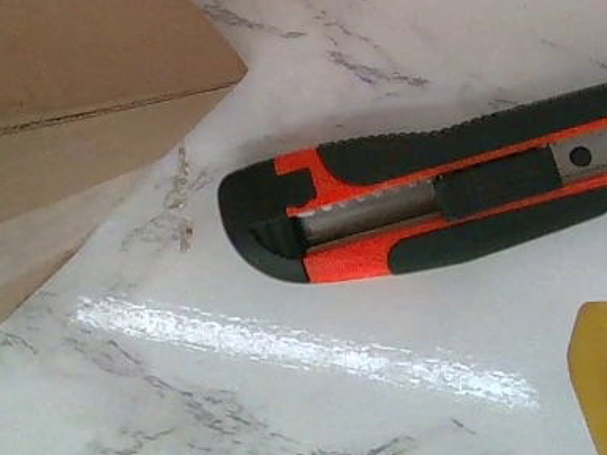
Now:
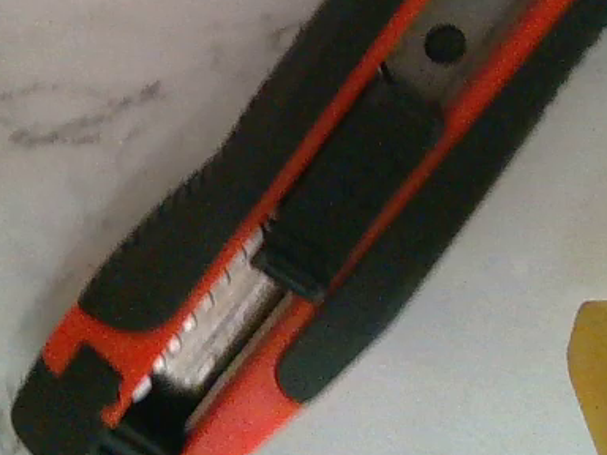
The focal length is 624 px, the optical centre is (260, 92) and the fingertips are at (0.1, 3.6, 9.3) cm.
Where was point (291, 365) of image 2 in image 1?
[401, 249]
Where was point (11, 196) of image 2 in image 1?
[304, 79]
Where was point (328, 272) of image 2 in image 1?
[465, 213]
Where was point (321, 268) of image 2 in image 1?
[464, 209]
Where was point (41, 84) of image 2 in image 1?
[370, 40]
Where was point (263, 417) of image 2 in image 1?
[364, 266]
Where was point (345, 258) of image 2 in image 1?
[475, 213]
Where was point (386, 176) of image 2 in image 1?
[519, 190]
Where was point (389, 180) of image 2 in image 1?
[519, 193]
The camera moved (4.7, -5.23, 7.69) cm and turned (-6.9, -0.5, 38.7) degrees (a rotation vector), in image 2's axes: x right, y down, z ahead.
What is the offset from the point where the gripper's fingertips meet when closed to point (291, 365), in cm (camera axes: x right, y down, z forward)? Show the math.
In image 1: (401, 249)
Lens distortion: small
With the camera's turn undone = (401, 249) rotated by (6.9, 0.5, -38.7) degrees = (447, 55)
Parallax in y = 55 - 365 = -310 px
Pixels from centre = 55 - 92 = -37 px
Depth = (focal length * move down - pixels from centre * move ahead) / parallax = (624 * (-5.23) - (-37) * 7.69) / (-310) = (-3263.52 - (-284.53)) / (-310) = -2978.99 / (-310) = 9.6 cm
Right of the camera = (x - centre x) * depth / focal length = (291 - 260) * 9.6 / 624 = 0.5 cm
Down from the camera = (y - centre y) * depth / focal length = (365 - 92) * 9.6 / 624 = 4.2 cm
From the fingertips = (right, down, depth) - fingertips = (0.5, 4.2, 9.6) - (0.1, 3.6, 9.3) = (0.4, 0.6, 0.3) cm
Would closing now pinch that exact spot? yes
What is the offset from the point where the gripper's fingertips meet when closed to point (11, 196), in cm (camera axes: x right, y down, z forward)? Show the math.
In image 1: (304, 79)
Lens distortion: small
With the camera's turn undone = (304, 79) rotated by (6.9, 0.5, -38.7) degrees = (267, -18)
Parallax in x = 267 - 11 = 256 px
Pixels from centre = 267 - 260 = 7 px
Depth = (focal length * move right - pixels from centre * move ahead) / parallax = (624 * 4.7 - 7 * 7.69) / 256 = (2932.8 - 53.83) / 256 = 2878.97 / 256 = 11.2 cm
Right of the camera = (x - centre x) * depth / focal length = (11 - 260) * 11.2 / 624 = -4.5 cm
Down from the camera = (y - centre y) * depth / focal length = (196 - 92) * 11.2 / 624 = 1.9 cm
From the fingertips = (right, down, depth) - fingertips = (-4.5, 1.9, 11.2) - (0.1, 3.6, 9.3) = (-4.6, -1.7, 1.9) cm
Would closing now pinch that exact spot? no
